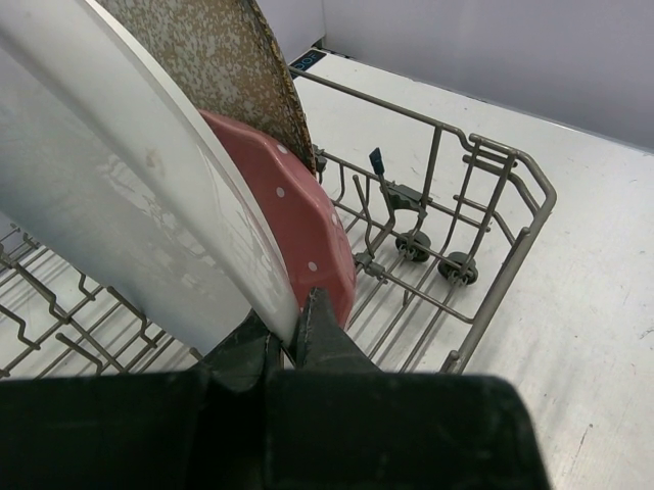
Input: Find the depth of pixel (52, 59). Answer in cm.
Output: About 6.4 cm
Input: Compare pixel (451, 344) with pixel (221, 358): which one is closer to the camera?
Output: Pixel (221, 358)
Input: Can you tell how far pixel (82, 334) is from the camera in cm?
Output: About 34.7 cm
